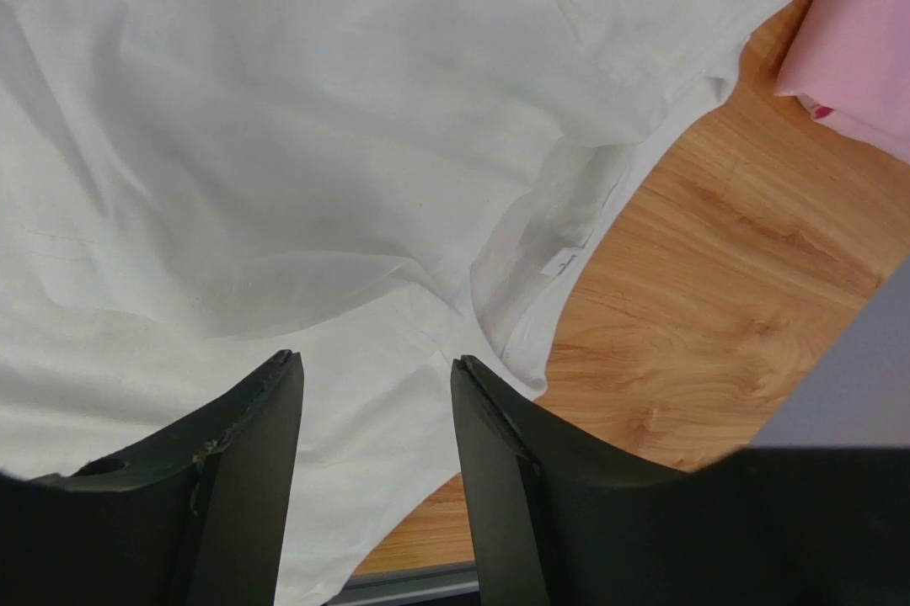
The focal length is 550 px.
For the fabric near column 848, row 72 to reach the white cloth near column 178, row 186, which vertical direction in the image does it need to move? down
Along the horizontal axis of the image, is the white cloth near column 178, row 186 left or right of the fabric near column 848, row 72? left
